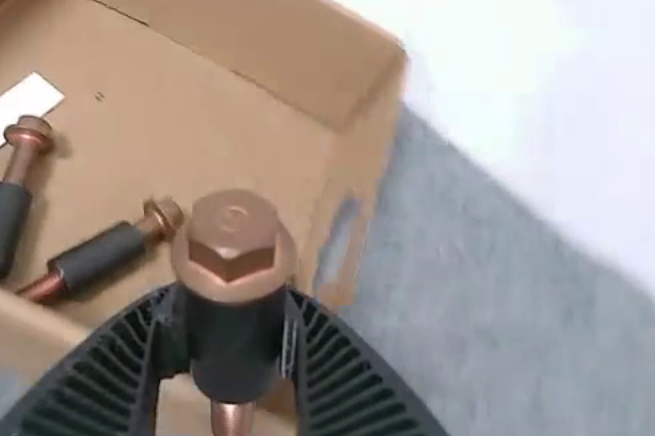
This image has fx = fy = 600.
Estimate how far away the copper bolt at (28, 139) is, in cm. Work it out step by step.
True size: about 2.5 cm
Edges: (27, 176), (29, 116)
Size in the image = sqrt((29 - 27)^2 + (176 - 116)^2) = 60 px
Distance = focal length * true size / size in the image = 600 * 2.5 / 60 = 25.0 cm
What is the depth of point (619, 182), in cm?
33.2
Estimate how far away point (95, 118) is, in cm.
28.1
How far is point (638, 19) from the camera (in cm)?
27.9
